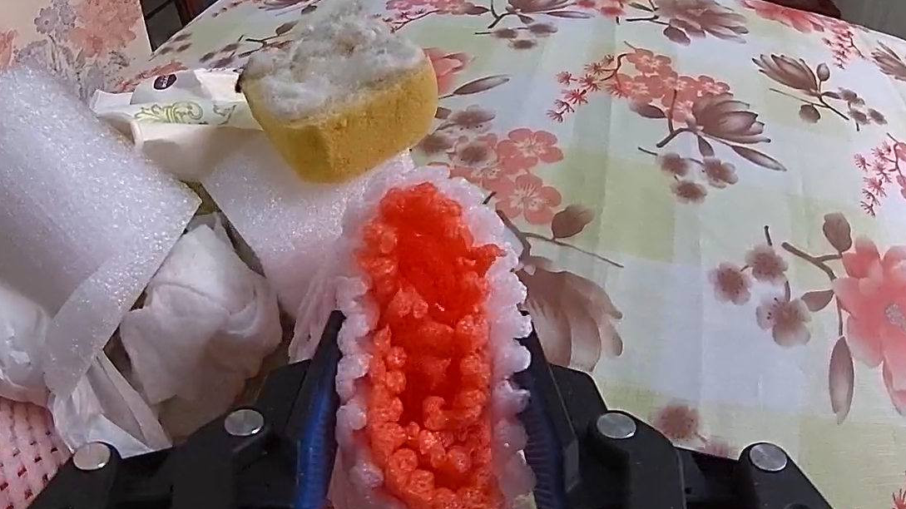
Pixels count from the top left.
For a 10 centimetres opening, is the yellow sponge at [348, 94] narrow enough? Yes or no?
yes
